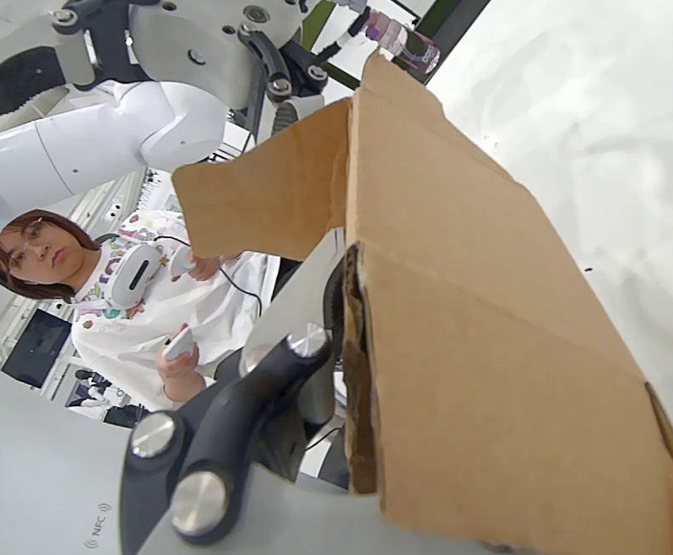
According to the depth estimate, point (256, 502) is 6.3 cm from the camera.
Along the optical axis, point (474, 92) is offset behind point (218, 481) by 32.6 cm.
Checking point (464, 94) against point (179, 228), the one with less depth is point (464, 94).
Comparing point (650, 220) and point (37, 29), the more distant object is point (650, 220).
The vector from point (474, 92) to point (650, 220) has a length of 25.6 cm.
